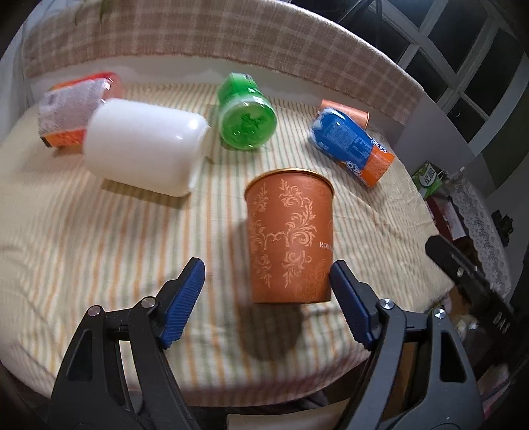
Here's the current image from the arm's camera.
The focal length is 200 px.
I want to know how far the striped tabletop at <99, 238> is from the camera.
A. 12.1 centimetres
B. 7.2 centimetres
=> A. 12.1 centimetres
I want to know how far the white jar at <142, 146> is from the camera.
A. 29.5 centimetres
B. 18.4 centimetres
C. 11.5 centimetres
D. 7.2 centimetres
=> C. 11.5 centimetres
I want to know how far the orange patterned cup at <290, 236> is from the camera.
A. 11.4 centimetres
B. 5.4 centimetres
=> A. 11.4 centimetres
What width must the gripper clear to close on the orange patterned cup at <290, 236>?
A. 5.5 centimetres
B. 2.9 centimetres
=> A. 5.5 centimetres
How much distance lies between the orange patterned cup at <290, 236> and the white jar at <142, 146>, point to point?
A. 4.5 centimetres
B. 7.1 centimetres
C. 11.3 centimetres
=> C. 11.3 centimetres
